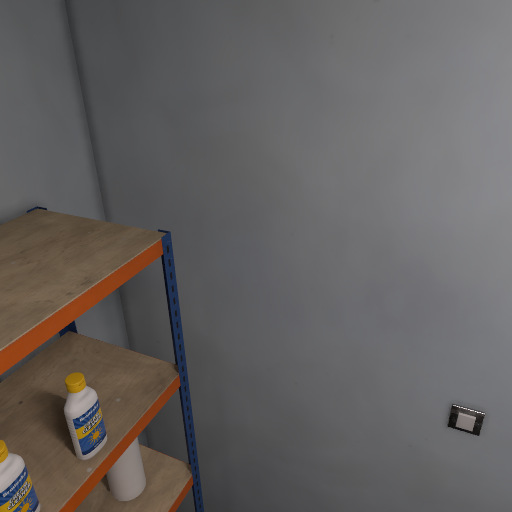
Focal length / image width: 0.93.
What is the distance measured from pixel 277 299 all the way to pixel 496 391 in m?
0.64

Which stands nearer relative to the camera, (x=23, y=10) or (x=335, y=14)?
(x=335, y=14)

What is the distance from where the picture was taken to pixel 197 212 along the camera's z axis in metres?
1.43

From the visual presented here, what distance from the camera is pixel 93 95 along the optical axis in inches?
55.41

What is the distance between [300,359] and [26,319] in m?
0.88

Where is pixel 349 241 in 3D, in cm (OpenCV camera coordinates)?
(24.6, -3.8, 125.8)

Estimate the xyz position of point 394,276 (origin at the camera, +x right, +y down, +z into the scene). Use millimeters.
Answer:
(361, 53, 1246)

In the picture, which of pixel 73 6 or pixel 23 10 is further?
pixel 73 6

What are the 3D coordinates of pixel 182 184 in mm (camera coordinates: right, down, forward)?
(-217, -211, 1410)

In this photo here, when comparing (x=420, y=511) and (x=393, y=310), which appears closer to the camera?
(x=393, y=310)

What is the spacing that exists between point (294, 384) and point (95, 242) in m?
0.81

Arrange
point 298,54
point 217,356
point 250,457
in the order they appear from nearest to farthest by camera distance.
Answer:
1. point 298,54
2. point 217,356
3. point 250,457

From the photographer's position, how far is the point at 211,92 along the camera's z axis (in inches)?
48.83

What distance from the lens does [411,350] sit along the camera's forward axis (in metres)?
1.32

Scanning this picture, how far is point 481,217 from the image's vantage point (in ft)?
3.57

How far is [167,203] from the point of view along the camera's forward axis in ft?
4.81

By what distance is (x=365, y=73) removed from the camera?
1.06 meters

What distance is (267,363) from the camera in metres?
1.58

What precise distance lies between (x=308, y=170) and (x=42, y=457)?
3.071 ft

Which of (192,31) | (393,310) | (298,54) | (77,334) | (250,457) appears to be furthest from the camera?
(250,457)

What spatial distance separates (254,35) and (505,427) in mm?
1212

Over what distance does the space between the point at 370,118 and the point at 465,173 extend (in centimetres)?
24.4

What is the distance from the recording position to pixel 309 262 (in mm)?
1340
